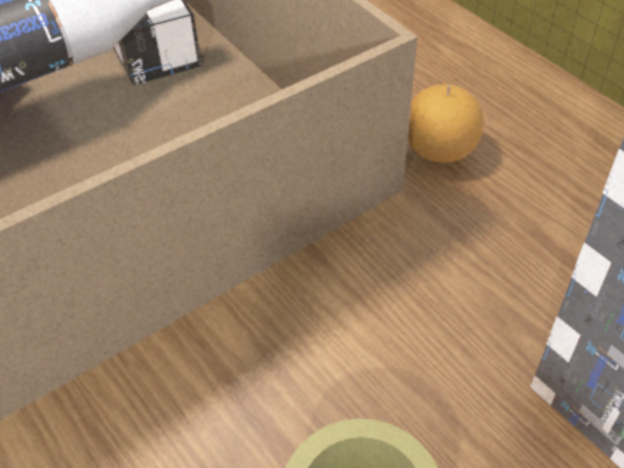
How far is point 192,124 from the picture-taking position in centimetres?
77.2

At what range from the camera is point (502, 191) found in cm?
71.0

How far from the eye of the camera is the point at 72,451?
559 millimetres

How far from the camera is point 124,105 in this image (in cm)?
79.2

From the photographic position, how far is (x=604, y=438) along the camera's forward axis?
535mm

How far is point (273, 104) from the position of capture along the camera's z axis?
21.06 inches

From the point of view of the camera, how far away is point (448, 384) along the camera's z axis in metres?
0.58

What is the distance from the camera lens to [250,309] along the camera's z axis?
2.073ft
